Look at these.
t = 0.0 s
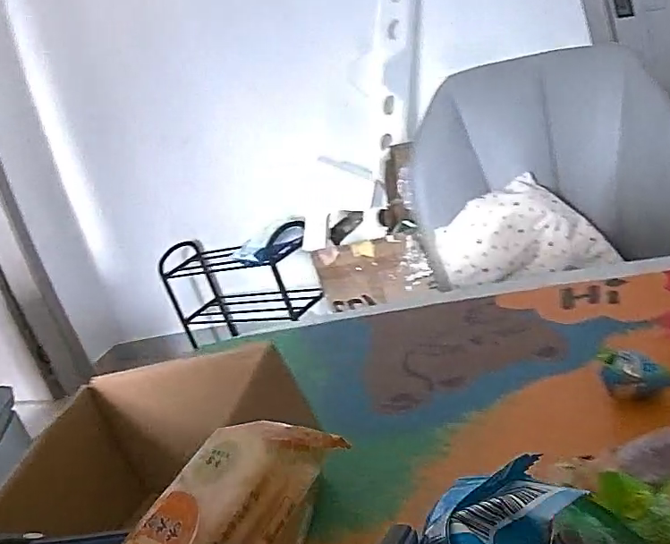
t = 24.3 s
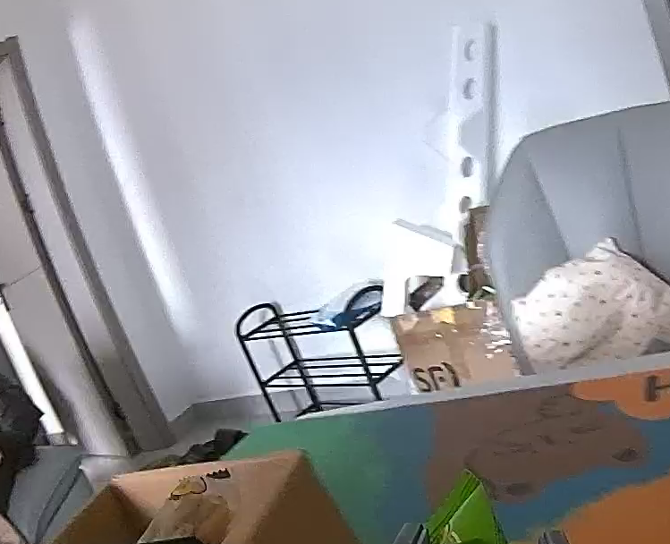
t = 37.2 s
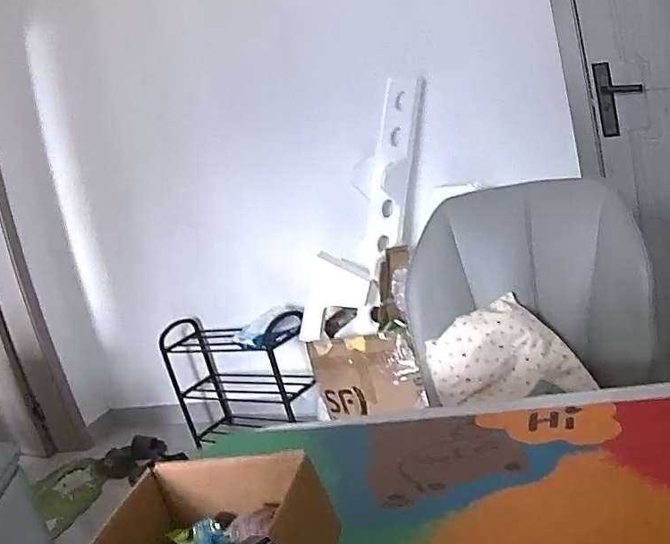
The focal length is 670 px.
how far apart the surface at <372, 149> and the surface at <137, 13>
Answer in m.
1.168 m
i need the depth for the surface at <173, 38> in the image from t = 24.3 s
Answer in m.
2.470 m
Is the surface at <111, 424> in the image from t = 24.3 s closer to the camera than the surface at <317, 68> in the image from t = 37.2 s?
no
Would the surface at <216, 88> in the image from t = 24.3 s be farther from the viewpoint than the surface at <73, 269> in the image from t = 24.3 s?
no
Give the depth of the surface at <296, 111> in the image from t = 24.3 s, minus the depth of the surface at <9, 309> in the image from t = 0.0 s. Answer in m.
-0.649 m
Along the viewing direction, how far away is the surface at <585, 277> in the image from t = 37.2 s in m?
1.162 m
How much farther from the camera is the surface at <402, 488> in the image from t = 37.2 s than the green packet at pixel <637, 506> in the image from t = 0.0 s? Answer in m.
0.340 m
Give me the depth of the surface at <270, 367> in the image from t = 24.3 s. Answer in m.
2.731 m
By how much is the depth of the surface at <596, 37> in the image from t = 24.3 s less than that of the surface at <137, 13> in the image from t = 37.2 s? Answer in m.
0.780 m
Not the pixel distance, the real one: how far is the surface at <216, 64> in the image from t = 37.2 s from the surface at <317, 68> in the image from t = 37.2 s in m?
0.416 m
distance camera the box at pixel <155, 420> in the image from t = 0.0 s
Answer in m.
0.442 m
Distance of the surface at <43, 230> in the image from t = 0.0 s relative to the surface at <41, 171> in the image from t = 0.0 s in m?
0.263 m
